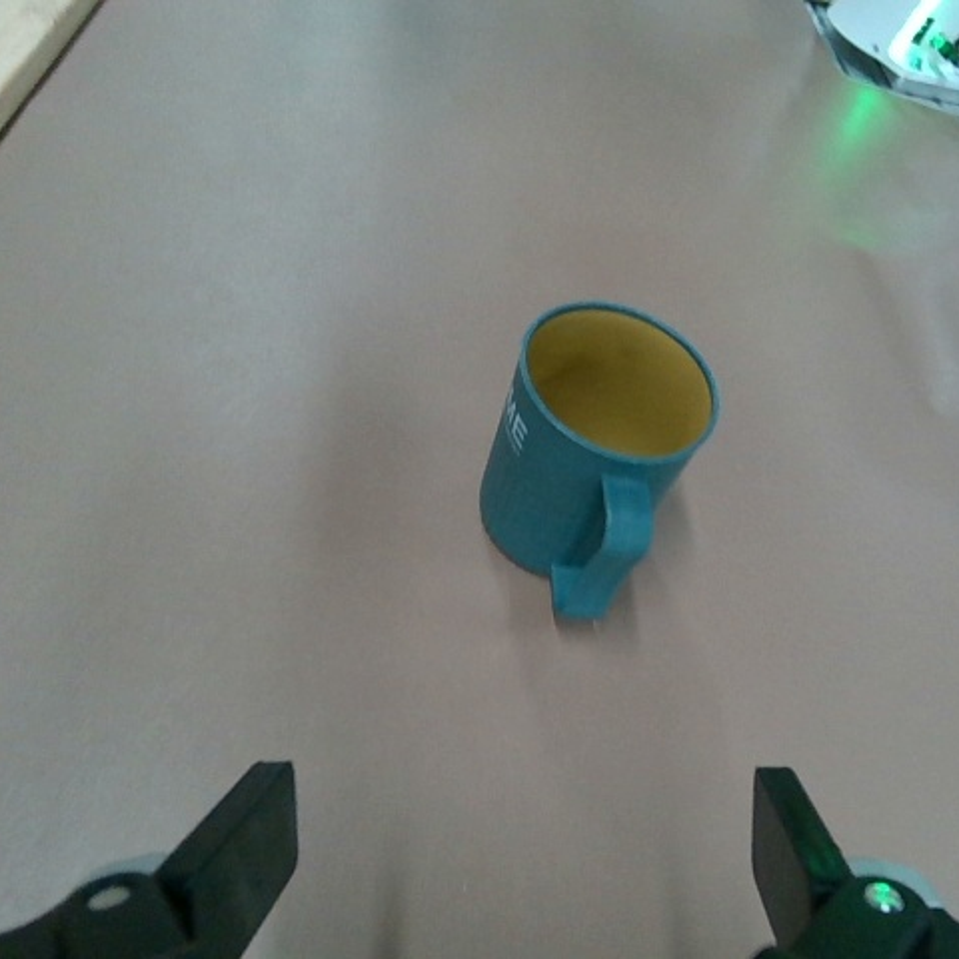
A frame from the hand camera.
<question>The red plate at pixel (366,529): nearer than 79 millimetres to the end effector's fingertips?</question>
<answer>No red plate in view.</answer>
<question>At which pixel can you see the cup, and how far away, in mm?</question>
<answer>(598,472), 268 millimetres</answer>
